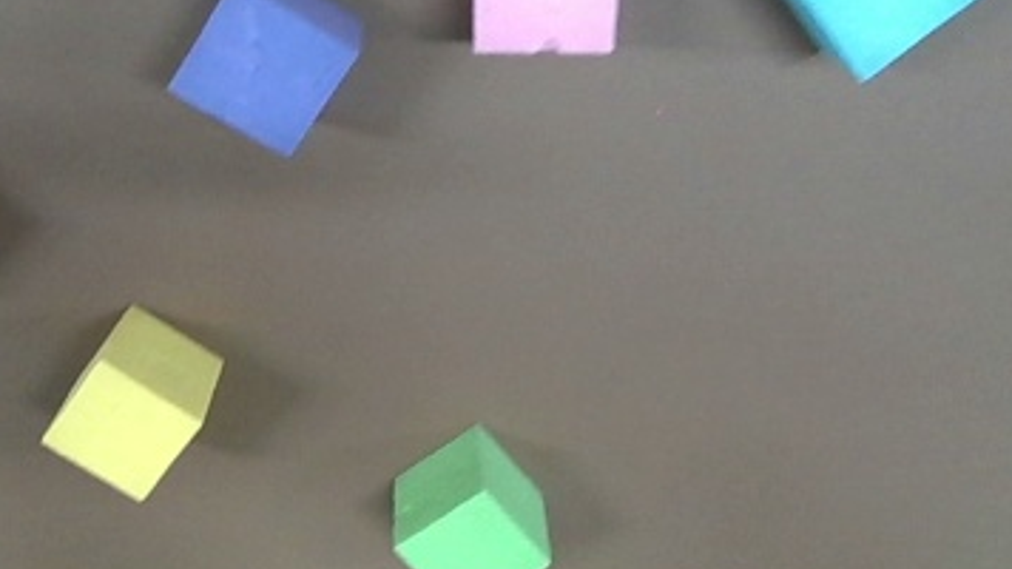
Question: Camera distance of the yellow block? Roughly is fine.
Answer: around 54 cm

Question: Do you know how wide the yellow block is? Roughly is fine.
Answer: around 6 cm

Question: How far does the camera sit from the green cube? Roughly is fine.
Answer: around 56 cm

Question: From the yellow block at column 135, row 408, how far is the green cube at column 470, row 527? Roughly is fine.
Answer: around 18 cm

